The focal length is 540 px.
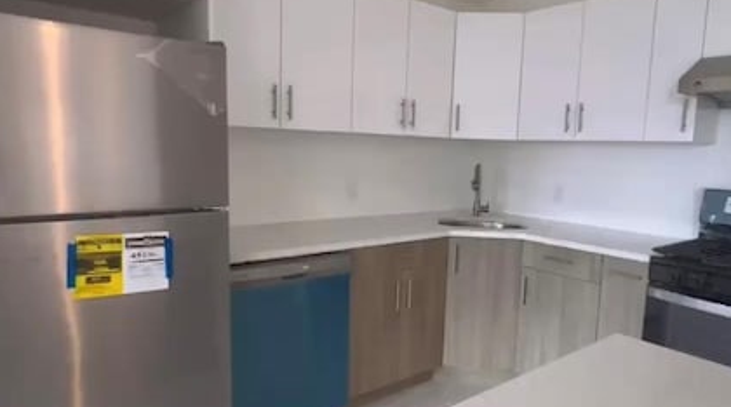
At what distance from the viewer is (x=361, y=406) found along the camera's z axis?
2.82 metres

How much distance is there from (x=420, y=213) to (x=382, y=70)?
107cm

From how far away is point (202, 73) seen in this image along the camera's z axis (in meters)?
1.76

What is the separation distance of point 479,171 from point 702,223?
4.47 ft

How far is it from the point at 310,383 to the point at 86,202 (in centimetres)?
132

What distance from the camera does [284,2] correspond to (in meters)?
2.46

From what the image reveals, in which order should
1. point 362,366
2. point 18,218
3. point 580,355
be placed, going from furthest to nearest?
point 362,366, point 18,218, point 580,355

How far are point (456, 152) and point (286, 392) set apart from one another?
2057mm

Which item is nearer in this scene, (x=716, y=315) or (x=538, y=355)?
(x=716, y=315)

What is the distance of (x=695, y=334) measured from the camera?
2201mm

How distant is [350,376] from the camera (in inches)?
104

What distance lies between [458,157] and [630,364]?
2743mm

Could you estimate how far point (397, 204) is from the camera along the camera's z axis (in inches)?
137

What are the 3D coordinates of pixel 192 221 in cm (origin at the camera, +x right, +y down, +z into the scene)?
(-56, 6, 178)

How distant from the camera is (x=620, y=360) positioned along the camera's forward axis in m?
1.10

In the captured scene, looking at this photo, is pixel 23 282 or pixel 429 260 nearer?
pixel 23 282

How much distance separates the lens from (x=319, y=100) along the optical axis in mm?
2629

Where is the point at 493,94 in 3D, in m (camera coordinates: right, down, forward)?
(0.75, -0.63, 3.14)

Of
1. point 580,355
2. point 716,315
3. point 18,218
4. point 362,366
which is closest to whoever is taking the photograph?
point 580,355

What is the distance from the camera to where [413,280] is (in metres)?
2.82

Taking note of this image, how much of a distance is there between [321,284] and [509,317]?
116 cm

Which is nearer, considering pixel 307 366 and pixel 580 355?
pixel 580 355

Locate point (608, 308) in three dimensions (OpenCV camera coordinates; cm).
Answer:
(117, 51, 255)
